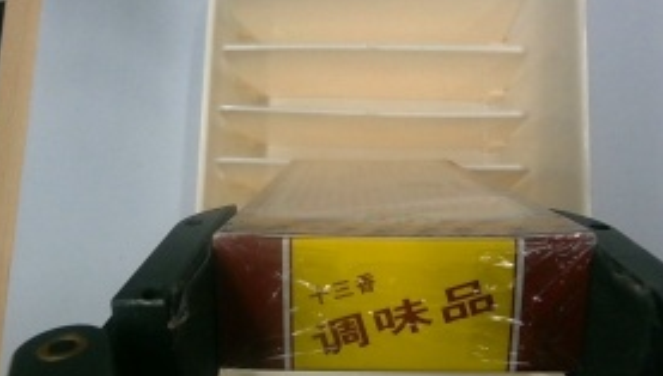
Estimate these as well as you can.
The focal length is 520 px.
[request] Distance of the point at (575, 343) from the lens (inches)? Reply in plain English.
[reply] 3.2 inches from the camera.
[request] Kindly provide the distance between the point at (475, 257) and the point at (53, 15). In inches, please. Reply in plain English.
[reply] Best guess: 11.6 inches.
[request] Determine whether the point at (168, 322) or the point at (661, 197) is closer to the camera. Reply in plain English.
[reply] Should be the point at (168, 322).
[request] How far is the point at (53, 15) from me, looking through this camera (inches)? Reply in plain English.
[reply] 11.5 inches from the camera.
[request] How far away from the viewer does the point at (317, 56) sit (inches)? Reply in plain English.
[reply] It's roughly 8.6 inches from the lens.
[request] Need depth of the point at (475, 257) from the camera. In inches, please. Reply in plain English.
[reply] Somewhere near 3.1 inches.
[request] Give me the depth of the point at (369, 307). In inches, please. Reply in plain English.
[reply] Around 3.1 inches.
[request] Could you work out the distance between the point at (317, 56) and the point at (575, 343) (inches)? Reply in plain English.
[reply] approx 6.4 inches
